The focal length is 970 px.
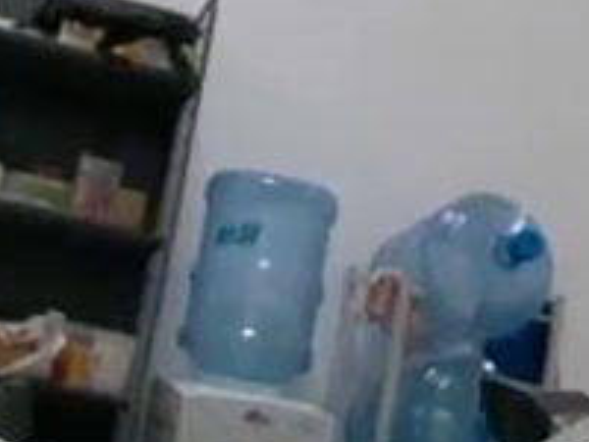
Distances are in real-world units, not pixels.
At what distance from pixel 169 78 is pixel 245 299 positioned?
0.450 m

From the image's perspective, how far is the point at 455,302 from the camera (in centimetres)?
187.6

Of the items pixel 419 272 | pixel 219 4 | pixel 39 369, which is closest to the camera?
pixel 39 369

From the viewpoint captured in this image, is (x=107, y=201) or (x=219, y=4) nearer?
(x=107, y=201)

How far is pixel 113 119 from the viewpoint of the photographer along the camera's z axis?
80.15 inches

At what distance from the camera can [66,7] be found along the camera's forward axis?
6.142 feet

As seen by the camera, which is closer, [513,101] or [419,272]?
[419,272]

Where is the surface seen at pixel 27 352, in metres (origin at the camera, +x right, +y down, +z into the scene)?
(-0.472, 0.230, 1.689)

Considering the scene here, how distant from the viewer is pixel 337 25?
7.369 ft

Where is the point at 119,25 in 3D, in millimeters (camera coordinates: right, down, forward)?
(-348, -387, 1877)

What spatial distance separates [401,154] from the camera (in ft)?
7.492

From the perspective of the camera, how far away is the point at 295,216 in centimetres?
188.1

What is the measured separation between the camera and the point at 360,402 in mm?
1983

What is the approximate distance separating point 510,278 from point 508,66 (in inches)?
28.50

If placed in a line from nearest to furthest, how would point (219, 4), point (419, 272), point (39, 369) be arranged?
1. point (39, 369)
2. point (419, 272)
3. point (219, 4)

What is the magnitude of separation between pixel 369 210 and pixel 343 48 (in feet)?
1.245

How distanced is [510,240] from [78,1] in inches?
37.45

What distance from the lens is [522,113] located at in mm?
2382

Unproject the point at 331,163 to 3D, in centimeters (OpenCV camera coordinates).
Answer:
(8.0, -13.3, 222.9)

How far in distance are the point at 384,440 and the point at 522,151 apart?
33.76 inches

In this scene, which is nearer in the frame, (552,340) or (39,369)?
(39,369)

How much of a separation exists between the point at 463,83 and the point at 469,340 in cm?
68.1

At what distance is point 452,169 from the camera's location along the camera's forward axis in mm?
2321
